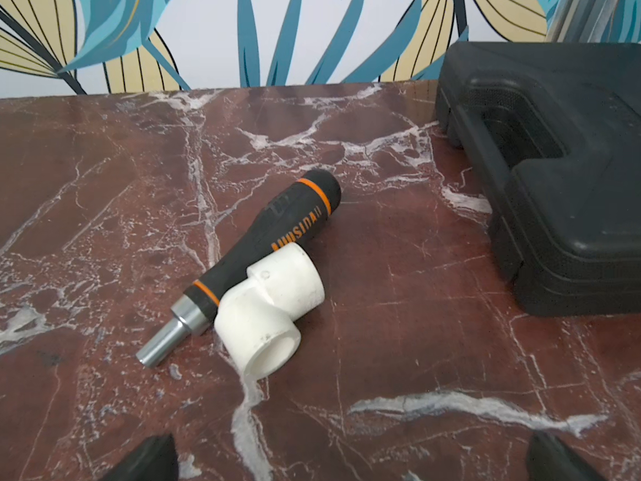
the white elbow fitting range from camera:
7.7 inches.
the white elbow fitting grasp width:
1.6 inches.
